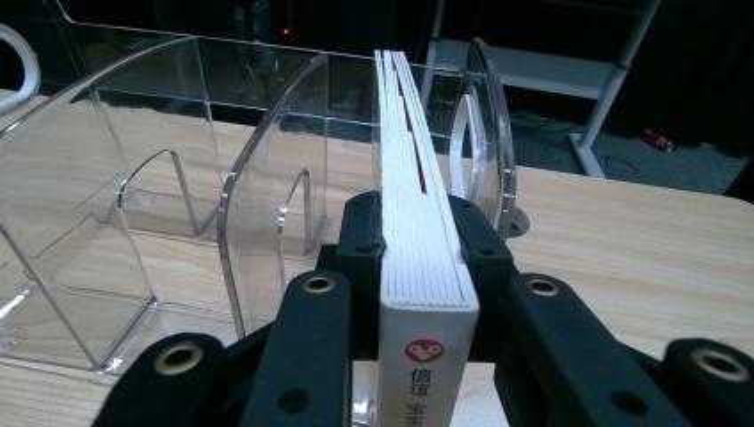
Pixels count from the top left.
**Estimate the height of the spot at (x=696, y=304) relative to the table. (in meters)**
0.000m

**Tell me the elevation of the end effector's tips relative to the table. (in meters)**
0.119m

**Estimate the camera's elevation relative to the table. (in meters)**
0.197m

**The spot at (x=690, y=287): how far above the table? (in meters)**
0.000m

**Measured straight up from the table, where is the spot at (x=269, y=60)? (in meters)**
0.117m

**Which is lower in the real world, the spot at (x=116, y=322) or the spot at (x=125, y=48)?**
The spot at (x=116, y=322)

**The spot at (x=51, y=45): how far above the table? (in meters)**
0.115m

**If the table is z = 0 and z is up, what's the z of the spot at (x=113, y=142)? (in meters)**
0.100m

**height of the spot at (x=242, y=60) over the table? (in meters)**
0.116m

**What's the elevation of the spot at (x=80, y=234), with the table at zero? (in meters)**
0.075m

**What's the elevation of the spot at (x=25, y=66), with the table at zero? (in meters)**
0.111m

